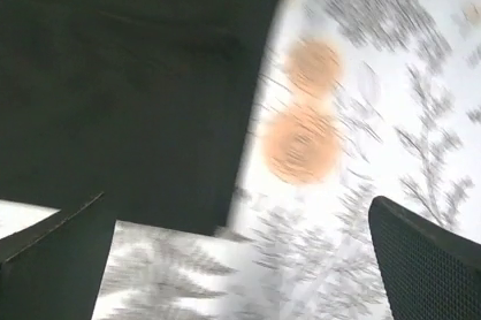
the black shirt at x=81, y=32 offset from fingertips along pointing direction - 11.3 centimeters
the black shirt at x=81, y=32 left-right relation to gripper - left
